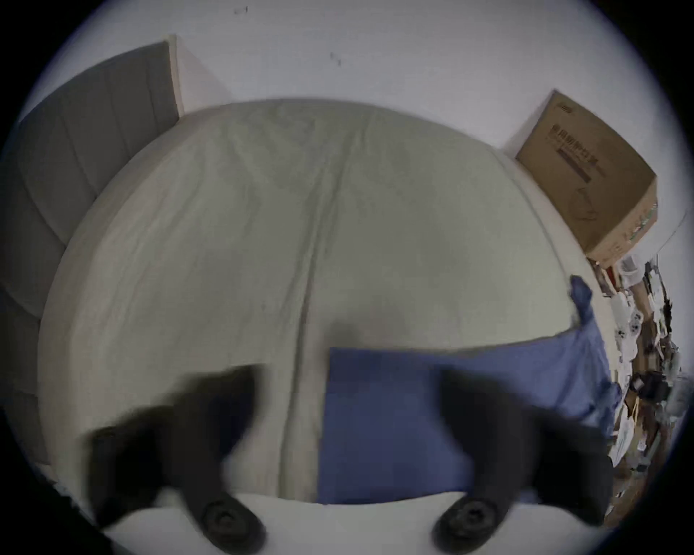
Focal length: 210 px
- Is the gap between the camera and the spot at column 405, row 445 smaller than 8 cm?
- No.
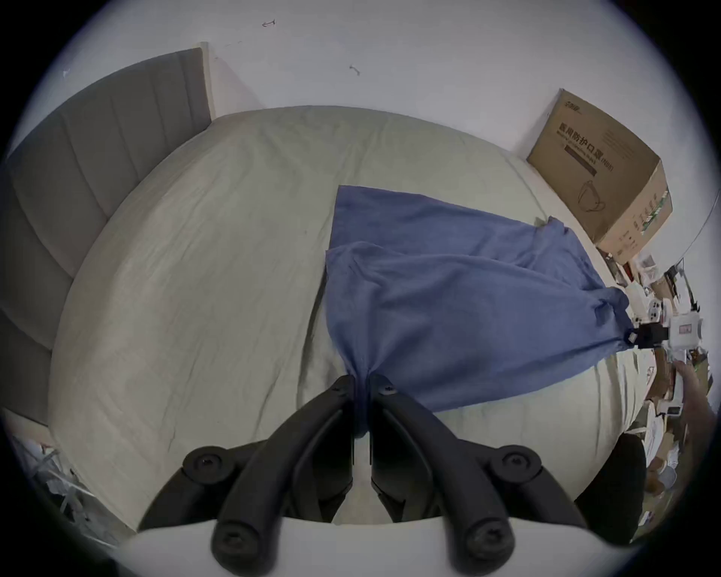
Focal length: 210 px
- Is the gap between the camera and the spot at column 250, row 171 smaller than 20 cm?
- No.
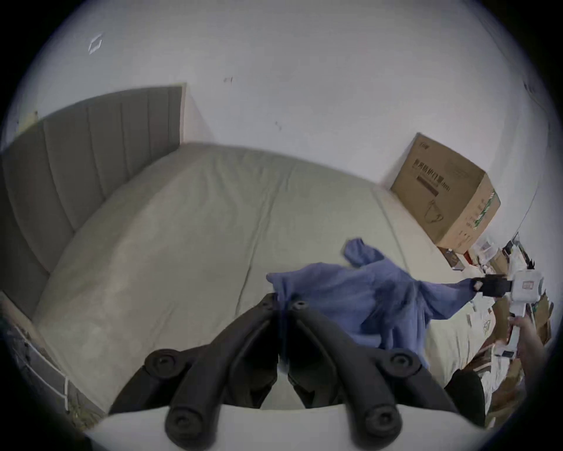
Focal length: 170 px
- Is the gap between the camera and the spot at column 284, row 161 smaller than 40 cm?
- No.
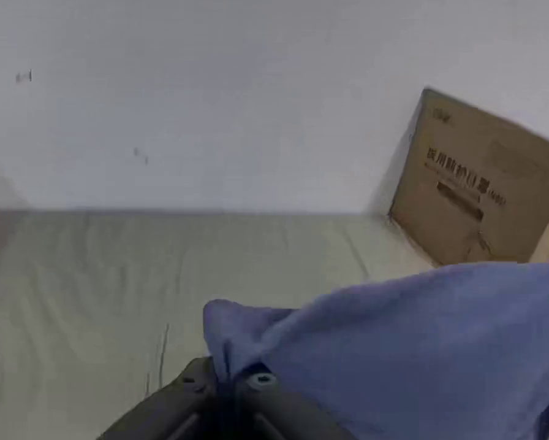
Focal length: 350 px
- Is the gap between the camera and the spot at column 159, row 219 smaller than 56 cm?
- No.
